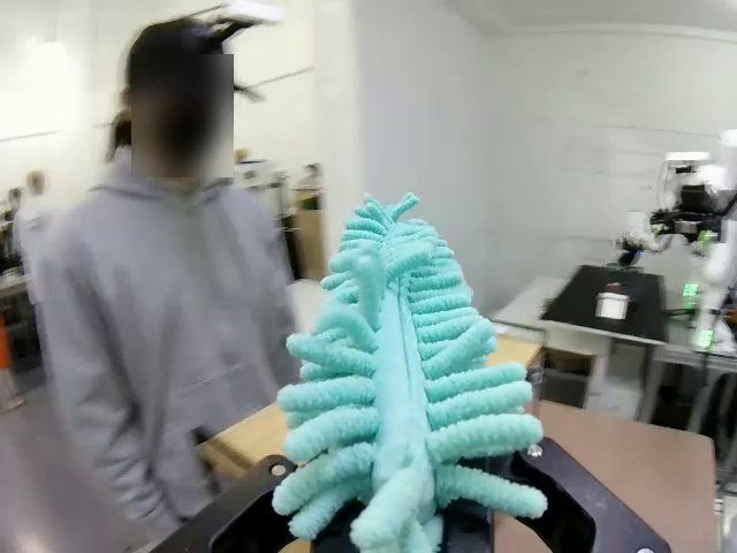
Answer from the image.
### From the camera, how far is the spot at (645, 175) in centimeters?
Depth: 272 centimetres.

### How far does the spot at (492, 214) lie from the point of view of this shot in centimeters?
It's about 353 centimetres away.

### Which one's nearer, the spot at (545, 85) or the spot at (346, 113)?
The nearer one is the spot at (346, 113).

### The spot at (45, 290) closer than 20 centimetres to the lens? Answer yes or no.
No

